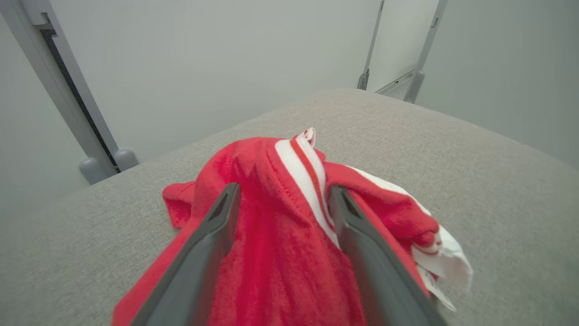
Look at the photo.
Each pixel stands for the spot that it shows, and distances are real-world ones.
1. I'm wondering how far pixel (89, 69) is from pixel (182, 261). Don't use digits.
Forty-eight centimetres.
2. How far from the camera would you say pixel (89, 69) is? Don't use digits.
Thirty-seven centimetres.
3. Given 210 centimetres, is pixel (376, 47) nearer the camera than that? Return a boolean.
True
4. Check whether the distance from the camera to pixel (182, 261) is below 9 centimetres. Return a boolean.
True
5. Say whether pixel (358, 61) is located less than 55 centimetres from the camera that shot this. Return a boolean.
False
6. For this image, determine the depth of pixel (358, 40). Don't use digits.
Eighty-four centimetres.
7. Tell me the distance from the camera to pixel (240, 129). Don't use digits.
Thirty-one centimetres.
8. What depth does the camera see pixel (169, 130) at? Don't use digits.
Fifty-three centimetres.
